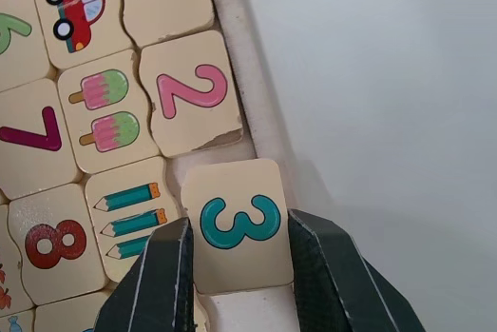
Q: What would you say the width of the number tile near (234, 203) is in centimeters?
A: 2.4 centimeters
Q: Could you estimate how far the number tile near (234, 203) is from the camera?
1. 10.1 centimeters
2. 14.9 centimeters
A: 1
